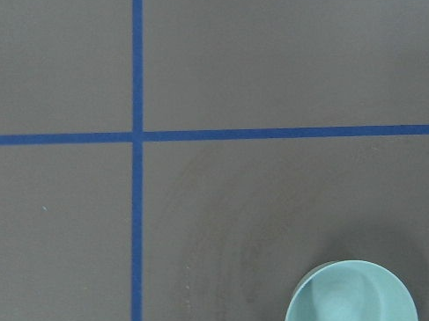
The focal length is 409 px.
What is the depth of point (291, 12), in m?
0.423
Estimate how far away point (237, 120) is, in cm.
41.1
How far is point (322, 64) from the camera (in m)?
0.422
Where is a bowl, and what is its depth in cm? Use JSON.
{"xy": [351, 306], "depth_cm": 40.2}
